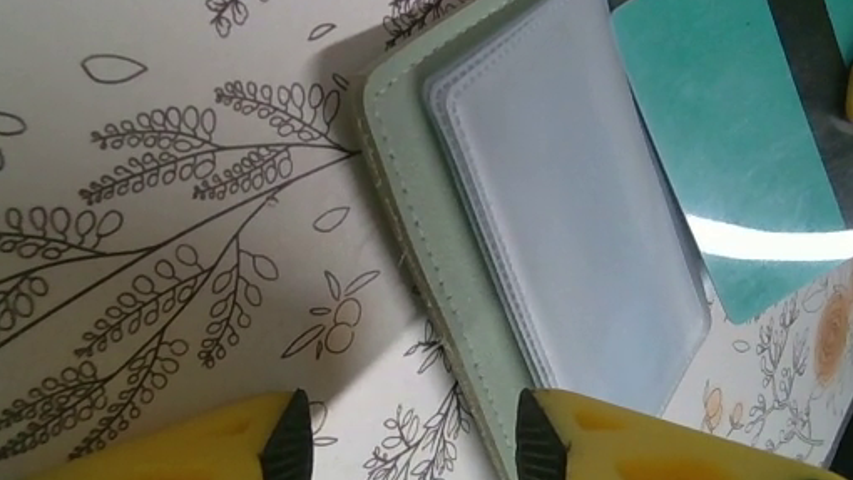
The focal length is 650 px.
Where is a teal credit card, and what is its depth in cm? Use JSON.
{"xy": [750, 96], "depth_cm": 14.0}
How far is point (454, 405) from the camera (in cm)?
11.9
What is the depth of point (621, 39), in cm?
13.1
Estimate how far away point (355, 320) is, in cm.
10.3
